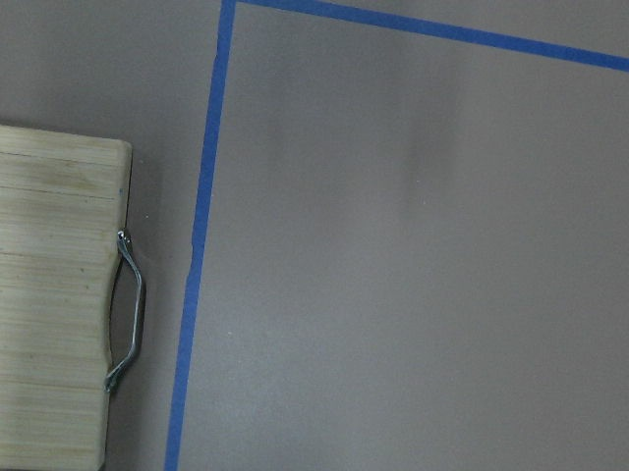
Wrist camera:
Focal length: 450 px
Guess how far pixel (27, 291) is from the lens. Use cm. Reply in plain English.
I'd estimate 31.5 cm.
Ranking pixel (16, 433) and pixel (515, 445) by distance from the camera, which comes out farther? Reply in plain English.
Pixel (515, 445) is the farther one.
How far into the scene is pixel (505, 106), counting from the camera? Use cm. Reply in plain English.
About 35.4 cm.
